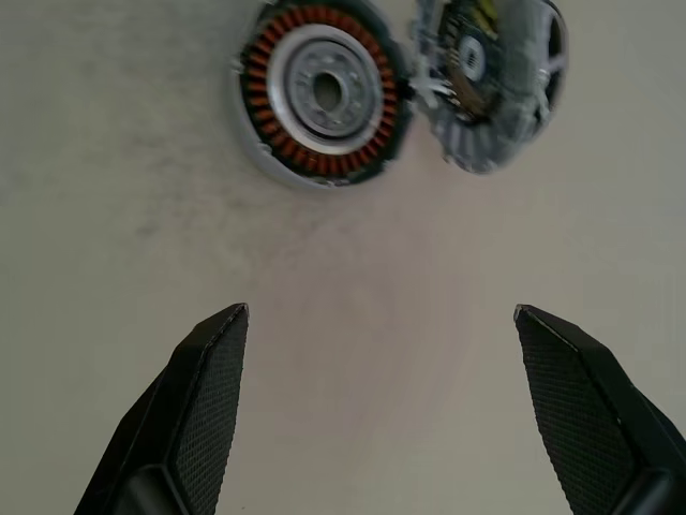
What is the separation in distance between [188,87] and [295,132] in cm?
4.8

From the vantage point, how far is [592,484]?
0.073 meters

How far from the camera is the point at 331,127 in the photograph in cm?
19.4

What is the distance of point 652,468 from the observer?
0.060 meters

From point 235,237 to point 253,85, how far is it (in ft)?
0.216

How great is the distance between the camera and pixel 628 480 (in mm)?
64

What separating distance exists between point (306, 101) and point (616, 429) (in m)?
0.165

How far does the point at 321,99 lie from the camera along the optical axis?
0.193m

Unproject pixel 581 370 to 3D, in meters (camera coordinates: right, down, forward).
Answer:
(0.045, 0.021, 0.078)

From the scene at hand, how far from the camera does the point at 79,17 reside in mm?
159

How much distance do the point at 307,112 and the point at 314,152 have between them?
0.018 metres

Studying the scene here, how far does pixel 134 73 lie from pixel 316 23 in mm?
79

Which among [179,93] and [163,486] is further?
[179,93]

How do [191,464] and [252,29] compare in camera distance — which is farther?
[252,29]

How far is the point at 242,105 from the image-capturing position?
18.1 centimetres

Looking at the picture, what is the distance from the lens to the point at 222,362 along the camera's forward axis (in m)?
0.087

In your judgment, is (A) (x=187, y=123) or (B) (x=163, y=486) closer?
(B) (x=163, y=486)

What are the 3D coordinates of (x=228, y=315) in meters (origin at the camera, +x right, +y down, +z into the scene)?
(-0.025, 0.014, 0.097)

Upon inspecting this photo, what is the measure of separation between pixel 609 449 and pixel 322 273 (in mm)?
150

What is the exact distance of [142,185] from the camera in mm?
172

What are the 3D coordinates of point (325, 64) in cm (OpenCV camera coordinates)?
(-0.5, -8.5, 18.7)
